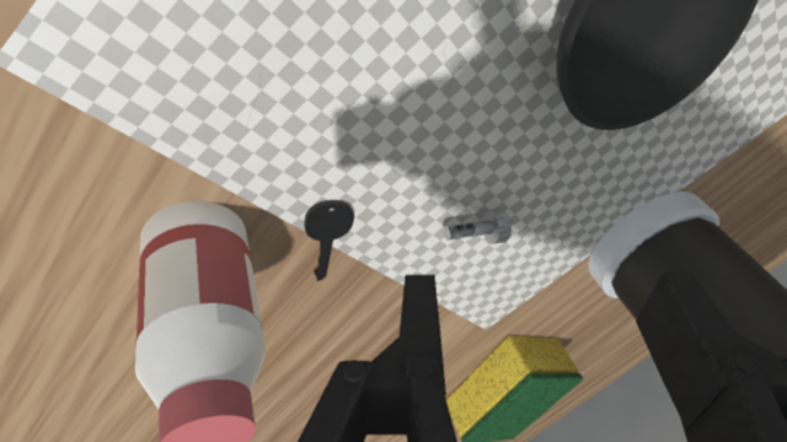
Looking at the bowl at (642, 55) and the bottle, the one closer to the robot's fingers is the bottle.
In the photo, the key is found to the left of the gripper.
Along the gripper's pointing direction, the key lies ahead of the fingertips by 9.2 cm.
